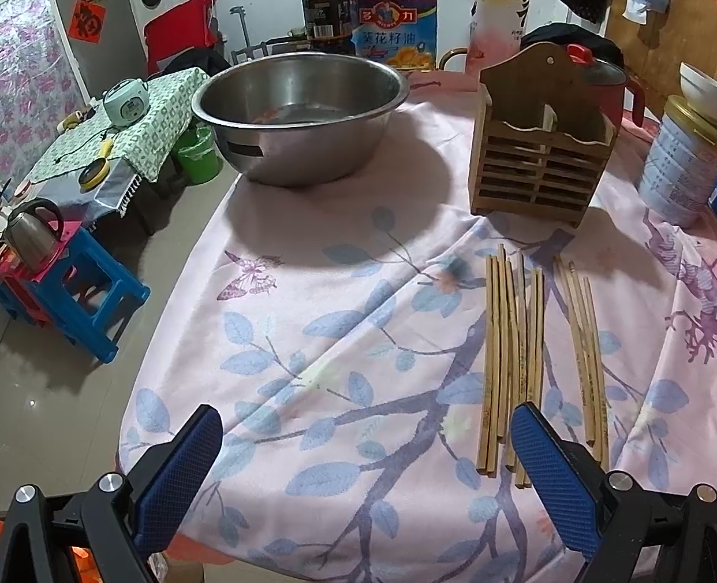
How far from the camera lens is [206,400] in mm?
271

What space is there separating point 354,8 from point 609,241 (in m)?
0.55

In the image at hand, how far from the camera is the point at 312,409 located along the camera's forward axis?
0.874 feet

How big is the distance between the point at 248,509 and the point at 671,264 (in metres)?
0.54

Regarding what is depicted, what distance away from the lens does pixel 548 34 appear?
795 millimetres

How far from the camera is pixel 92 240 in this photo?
104.0 centimetres

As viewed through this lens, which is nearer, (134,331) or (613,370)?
(613,370)

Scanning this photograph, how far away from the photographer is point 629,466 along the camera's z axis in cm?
20.5

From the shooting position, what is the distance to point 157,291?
1.34 meters

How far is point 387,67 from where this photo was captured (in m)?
0.43

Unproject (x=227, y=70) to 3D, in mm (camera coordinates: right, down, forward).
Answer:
(-192, -323, 421)

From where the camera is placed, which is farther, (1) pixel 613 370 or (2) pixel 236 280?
(2) pixel 236 280

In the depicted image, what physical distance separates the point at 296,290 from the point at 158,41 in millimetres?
2900

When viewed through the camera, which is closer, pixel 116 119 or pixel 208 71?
pixel 116 119

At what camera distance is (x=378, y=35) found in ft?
1.67

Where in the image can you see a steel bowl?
(303, 117)

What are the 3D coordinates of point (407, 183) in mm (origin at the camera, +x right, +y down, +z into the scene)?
(60, -134, 424)

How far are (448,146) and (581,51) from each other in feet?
0.95
